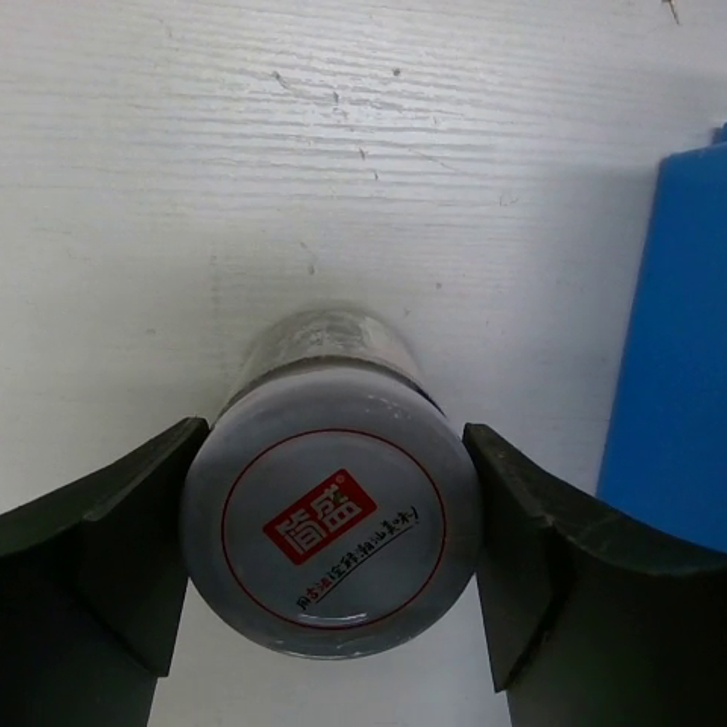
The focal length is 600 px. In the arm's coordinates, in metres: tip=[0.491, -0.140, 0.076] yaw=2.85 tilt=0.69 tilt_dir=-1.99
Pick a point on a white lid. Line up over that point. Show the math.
White lid: at (332, 518)
Spot straight below the gripper: (335, 435)
Error right in the image: about -0.003 m
Error up in the image: about -0.004 m
Image right, in the arm's axes = (cos(yaw), sin(yaw)) = (cos(2.85), sin(2.85)) = (-0.958, 0.287)
Image up, in the arm's axes = (-sin(yaw), cos(yaw)) = (-0.287, -0.958)
Move = error right * image right + error up * image up = -0.003 * (-0.958, 0.287) + (-0.004) * (-0.287, -0.958) = (0.004, 0.003) m
Target = tip + move = (0.491, -0.140) + (0.004, 0.003) = (0.495, -0.137) m
Distance to move = sqrt(0.004^2 + 0.003^2) = 0.005 m
Lined up before the move (within 0.02 m)? 0.005 < 0.02, so yes
